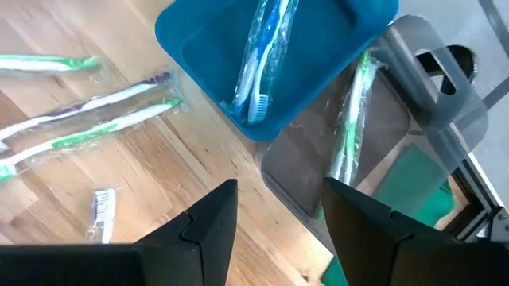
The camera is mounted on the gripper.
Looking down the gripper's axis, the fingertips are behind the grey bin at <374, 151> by 18.3 centimetres.
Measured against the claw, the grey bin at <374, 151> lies right.
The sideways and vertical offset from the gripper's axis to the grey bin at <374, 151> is 12.3 centimetres right and 6.0 centimetres down.
